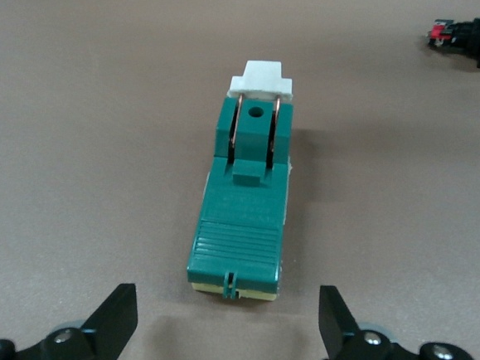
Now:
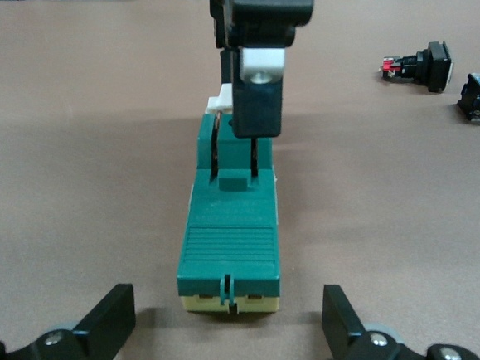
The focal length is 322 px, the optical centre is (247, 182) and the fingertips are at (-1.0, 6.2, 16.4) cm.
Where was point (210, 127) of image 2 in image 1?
[230, 112]
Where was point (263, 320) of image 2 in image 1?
[262, 306]
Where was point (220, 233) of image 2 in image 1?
[228, 230]
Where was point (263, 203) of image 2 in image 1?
[273, 202]
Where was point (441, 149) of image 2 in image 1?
[471, 144]
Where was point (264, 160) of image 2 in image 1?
[279, 154]
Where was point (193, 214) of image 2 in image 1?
[206, 207]
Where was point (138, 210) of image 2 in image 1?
[158, 184]
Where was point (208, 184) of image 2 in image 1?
[223, 175]
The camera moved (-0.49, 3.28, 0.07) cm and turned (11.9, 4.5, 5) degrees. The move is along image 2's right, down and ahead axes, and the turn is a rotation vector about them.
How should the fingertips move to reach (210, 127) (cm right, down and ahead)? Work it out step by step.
Match in image 1: (230, 112)
Lens distortion: small
Corrected for the turn = (230, 112) rotated by (-11.9, -4.5, -5) degrees = (202, 182)
Shift in y = 182 - 127 = 55 px
Pixels from centre = 182 - 182 = 0 px
Depth = (focal length × move down - pixels from centre × move ahead) / shift = (322 × 3.28 - 0 × 0.07) / 55 = (1056.16 - 0) / 55 = 1056.16 / 55 = 19.2 cm
Right of the camera = (x - centre x) × depth / focal length = (210 - 247) × 19.2 / 322 = -2.2 cm
Down from the camera = (y - centre y) × depth / focal length = (127 - 182) × 19.2 / 322 = -3.3 cm
Offset = (right, down, depth) - fingertips = (-2.2, -3.3, 19.2) - (-1.0, 6.2, 16.4) = (-1.2, -9.5, 2.8) cm
Between the fingers? no
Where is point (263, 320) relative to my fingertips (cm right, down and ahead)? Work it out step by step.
Match in image 1: (262, 306)
Lens distortion: small
Corrected for the turn = (262, 306) rotated by (-11.9, -4.5, -5) degrees = (252, 389)
Shift in y = 389 - 320 = 69 px
Pixels from centre = 389 - 182 = 207 px
Depth = (focal length × move down - pixels from centre × move ahead) / shift = (322 × 3.28 - 207 × 0.07) / 69 = (1056.16 - 14.49) / 69 = 1041.67 / 69 = 15.1 cm
Right of the camera = (x - centre x) × depth / focal length = (263 - 247) × 15.1 / 322 = 0.8 cm
Down from the camera = (y - centre y) × depth / focal length = (320 - 182) × 15.1 / 322 = 6.5 cm
Offset = (right, down, depth) - fingertips = (0.8, 6.5, 15.1) - (-1.0, 6.2, 16.4) = (1.8, 0.3, -1.3) cm
Between the fingers? yes
